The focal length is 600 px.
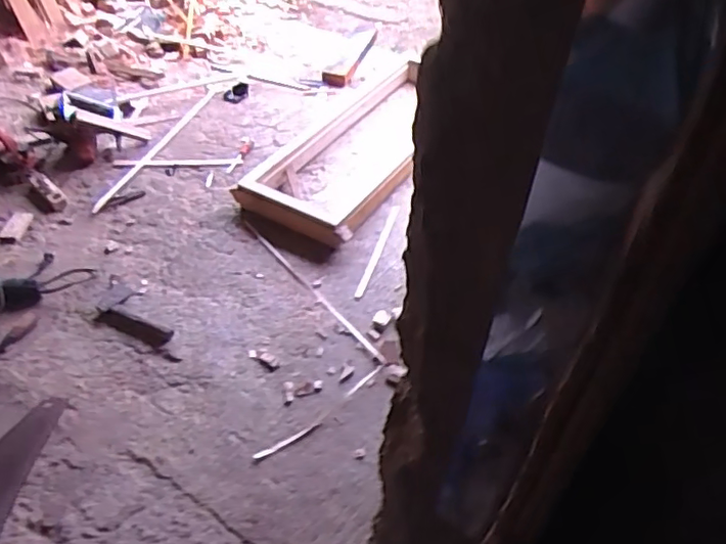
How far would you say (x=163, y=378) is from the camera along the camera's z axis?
5.645ft

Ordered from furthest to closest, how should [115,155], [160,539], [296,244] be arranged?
[115,155] → [296,244] → [160,539]

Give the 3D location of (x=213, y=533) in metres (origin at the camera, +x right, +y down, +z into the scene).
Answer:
(-0.353, 0.615, 1.417)

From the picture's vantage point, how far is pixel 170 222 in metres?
2.202

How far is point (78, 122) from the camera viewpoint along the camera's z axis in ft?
7.519

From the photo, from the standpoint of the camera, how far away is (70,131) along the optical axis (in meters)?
2.349

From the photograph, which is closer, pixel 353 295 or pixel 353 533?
pixel 353 533

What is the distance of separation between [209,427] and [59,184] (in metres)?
1.218

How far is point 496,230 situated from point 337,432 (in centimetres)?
140.2

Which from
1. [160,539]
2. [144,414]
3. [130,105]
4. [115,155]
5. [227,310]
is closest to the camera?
[160,539]

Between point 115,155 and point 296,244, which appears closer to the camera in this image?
point 296,244

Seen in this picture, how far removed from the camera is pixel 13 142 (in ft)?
7.406

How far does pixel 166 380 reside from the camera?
67.61 inches

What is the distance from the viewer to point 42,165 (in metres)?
2.247

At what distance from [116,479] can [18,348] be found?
54.8cm

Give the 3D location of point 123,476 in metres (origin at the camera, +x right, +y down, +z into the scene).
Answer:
(-0.602, 0.512, 1.512)

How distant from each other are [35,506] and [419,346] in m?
1.426

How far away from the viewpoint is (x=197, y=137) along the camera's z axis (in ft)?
8.458

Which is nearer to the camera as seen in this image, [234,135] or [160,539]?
[160,539]

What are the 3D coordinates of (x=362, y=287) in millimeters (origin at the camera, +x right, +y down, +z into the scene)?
(-2, 53, 2019)

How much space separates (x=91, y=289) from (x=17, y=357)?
0.305 m

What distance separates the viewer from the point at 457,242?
31.9 centimetres

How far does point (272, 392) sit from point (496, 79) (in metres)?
1.552
